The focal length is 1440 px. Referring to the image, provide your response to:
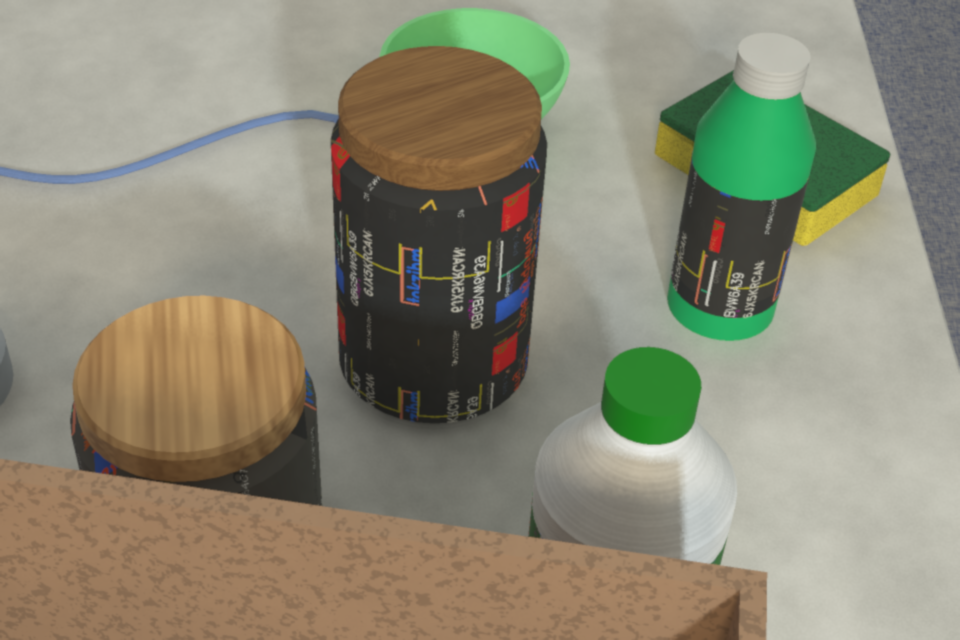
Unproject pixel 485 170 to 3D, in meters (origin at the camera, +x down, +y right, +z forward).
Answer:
(-0.056, 0.002, 0.541)

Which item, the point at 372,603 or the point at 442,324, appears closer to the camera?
the point at 372,603

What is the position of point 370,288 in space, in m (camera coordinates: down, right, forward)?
(-0.013, -0.044, 0.584)

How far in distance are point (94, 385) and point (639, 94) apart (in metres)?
0.42

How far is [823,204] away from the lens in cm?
71.7

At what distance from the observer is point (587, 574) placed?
37.5 cm

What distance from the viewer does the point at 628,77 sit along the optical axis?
32.91 inches

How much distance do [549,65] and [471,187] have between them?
10.56 inches

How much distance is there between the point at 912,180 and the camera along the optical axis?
2296 mm

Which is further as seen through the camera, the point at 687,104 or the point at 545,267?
the point at 687,104

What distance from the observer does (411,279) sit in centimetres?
57.0

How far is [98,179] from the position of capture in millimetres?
745

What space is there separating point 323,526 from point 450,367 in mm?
229

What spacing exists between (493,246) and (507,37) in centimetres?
27.8

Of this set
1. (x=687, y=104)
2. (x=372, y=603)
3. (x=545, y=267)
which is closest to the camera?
(x=372, y=603)

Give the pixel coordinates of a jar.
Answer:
(436,230)

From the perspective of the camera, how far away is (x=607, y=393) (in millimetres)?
444

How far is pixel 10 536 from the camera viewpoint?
403mm
